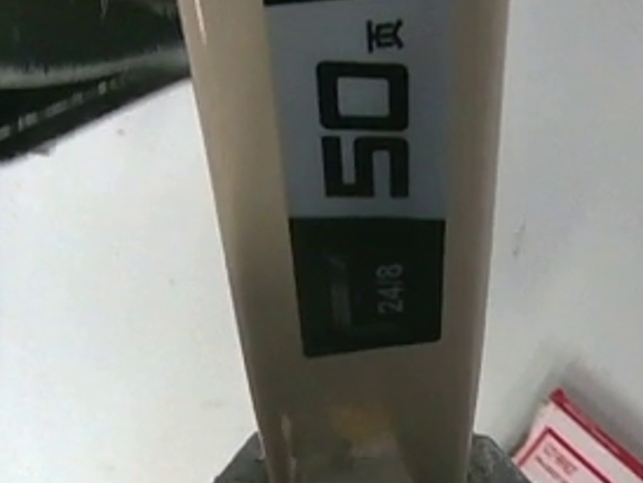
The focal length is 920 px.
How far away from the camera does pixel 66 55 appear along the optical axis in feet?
0.53

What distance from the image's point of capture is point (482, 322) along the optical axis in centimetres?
10.2

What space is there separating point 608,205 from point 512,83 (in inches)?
1.73

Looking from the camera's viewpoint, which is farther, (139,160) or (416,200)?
(139,160)

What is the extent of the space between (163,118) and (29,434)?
0.455 ft

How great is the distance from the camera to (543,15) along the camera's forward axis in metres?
0.26

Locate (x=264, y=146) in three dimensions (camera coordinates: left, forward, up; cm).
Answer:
(0.5, 8.7, 0.9)

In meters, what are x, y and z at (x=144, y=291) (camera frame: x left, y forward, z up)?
(0.062, 0.331, -0.018)

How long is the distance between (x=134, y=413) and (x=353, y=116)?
269 millimetres

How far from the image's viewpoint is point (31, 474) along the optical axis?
0.36 m

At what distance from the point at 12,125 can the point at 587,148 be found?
0.14 meters

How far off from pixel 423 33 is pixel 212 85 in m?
0.02

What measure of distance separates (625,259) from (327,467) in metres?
0.16

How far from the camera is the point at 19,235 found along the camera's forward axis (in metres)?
0.36

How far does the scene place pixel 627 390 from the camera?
9.53 inches

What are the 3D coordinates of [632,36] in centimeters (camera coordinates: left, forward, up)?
(-8.2, 24.3, 5.4)

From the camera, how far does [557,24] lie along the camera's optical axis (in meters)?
0.25

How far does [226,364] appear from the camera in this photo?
0.31m

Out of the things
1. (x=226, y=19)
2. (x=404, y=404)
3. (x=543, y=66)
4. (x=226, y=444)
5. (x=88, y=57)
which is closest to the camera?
(x=226, y=19)

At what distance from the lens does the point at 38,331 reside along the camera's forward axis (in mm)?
360

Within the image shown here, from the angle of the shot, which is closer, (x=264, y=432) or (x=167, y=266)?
(x=264, y=432)

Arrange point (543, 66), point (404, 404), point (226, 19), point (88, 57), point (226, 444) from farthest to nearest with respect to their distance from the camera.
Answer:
point (226, 444) → point (543, 66) → point (88, 57) → point (404, 404) → point (226, 19)

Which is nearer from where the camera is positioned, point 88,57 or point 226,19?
point 226,19
